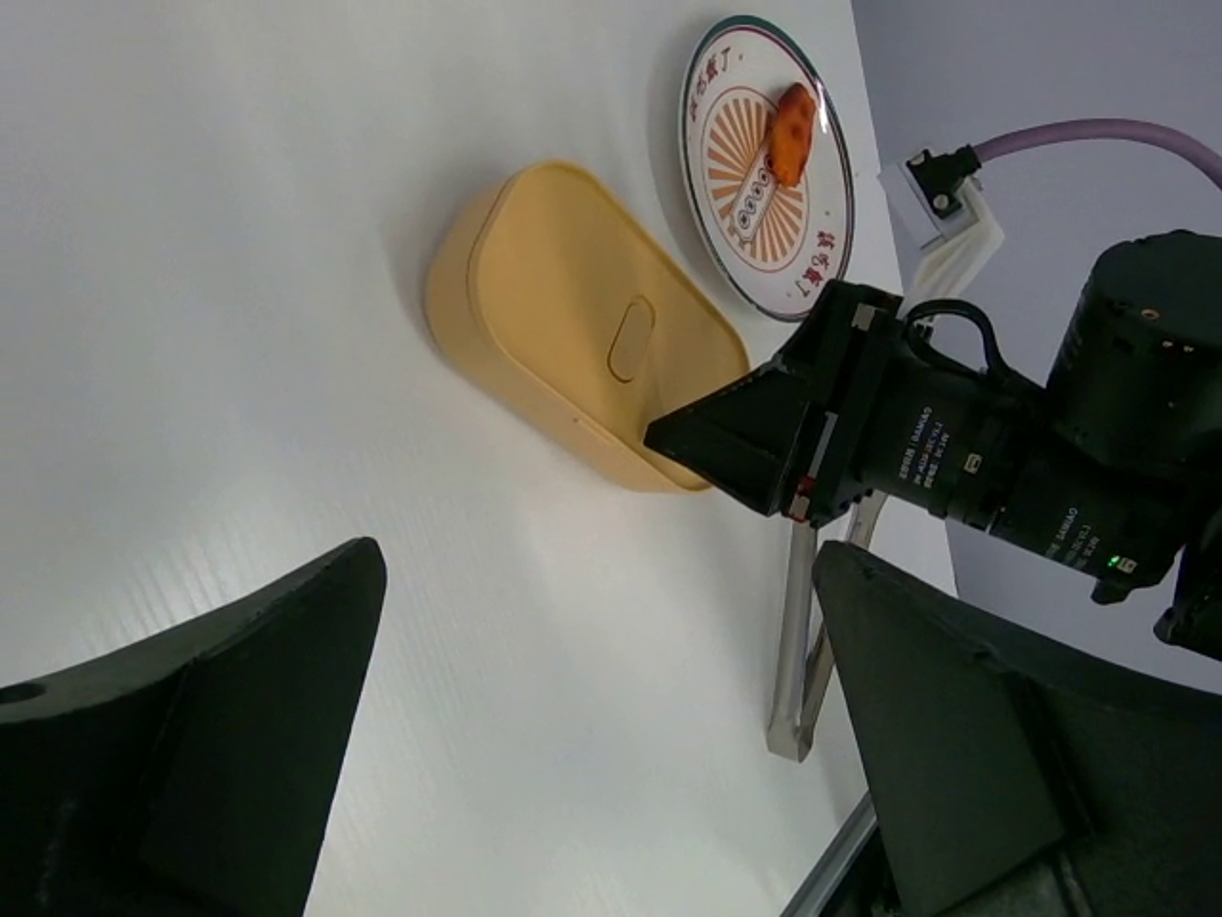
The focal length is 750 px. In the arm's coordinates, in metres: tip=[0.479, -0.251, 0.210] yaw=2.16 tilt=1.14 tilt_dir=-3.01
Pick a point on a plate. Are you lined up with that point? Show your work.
Plate: at (778, 239)
Where the gripper would land if lowered vertically: (259, 541)
Gap right in the picture ≈ 0.336 m
Gap up in the picture ≈ 0.215 m
Picture right, in the arm's axes = (cos(yaw), sin(yaw)) = (cos(2.16), sin(2.16)) = (-0.556, 0.831)
Picture up, in the arm's axes = (-sin(yaw), cos(yaw)) = (-0.831, -0.556)
Move = gap right × picture right + gap up × picture up = 0.336 × (-0.556, 0.831) + 0.215 × (-0.831, -0.556) = (-0.365, 0.160) m
Goal = tip + move = (0.479, -0.251) + (-0.365, 0.160) = (0.114, -0.091) m
Length of the move = √((-0.365)² + 0.160²) = 0.399 m
Lined up (within 0.02 m)? 0.399 ≥ 0.02, so no
